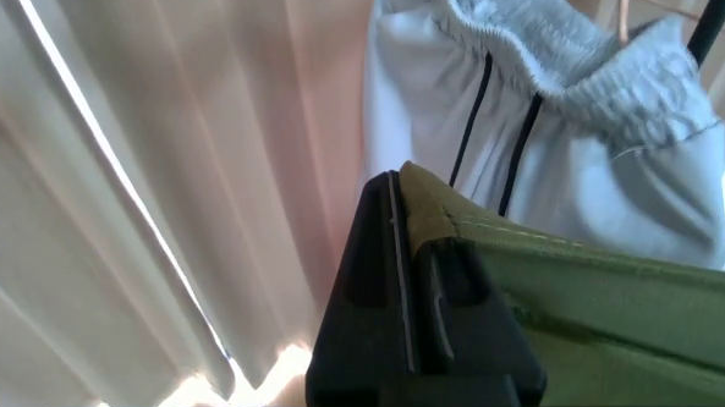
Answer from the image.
(1) Estimate the distance between the camera and the spot at column 102, row 291.
Solution: 67.4 centimeters
(2) Compute the depth of the spot at column 338, row 50 in camera coordinates.
Solution: 53.3 centimeters
(3) Work out whether the spot at column 18, row 149 or the spot at column 31, row 45 is the more distant one.
Solution: the spot at column 18, row 149
(4) Work out how far the spot at column 84, row 20 is from the camera's viewpoint.
Solution: 42.6 centimeters
(5) How far off is the spot at column 67, row 386 from whoever took this picture?
Solution: 79.8 centimeters
(6) How far from the camera would you say the spot at column 67, row 322 is?
Solution: 67.8 centimeters
